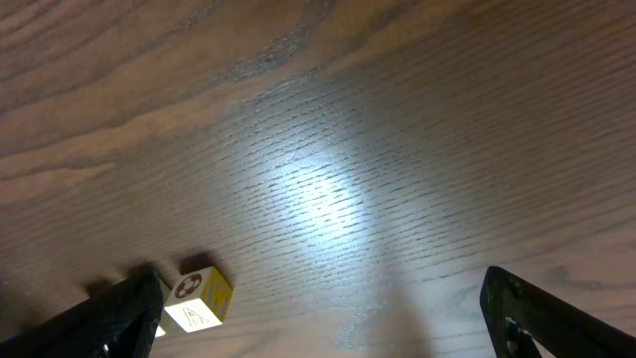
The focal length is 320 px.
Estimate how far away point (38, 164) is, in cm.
20.2
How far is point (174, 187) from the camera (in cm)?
20.5
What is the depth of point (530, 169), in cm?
18.5
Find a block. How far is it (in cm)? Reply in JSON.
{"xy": [197, 303], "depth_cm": 21.4}
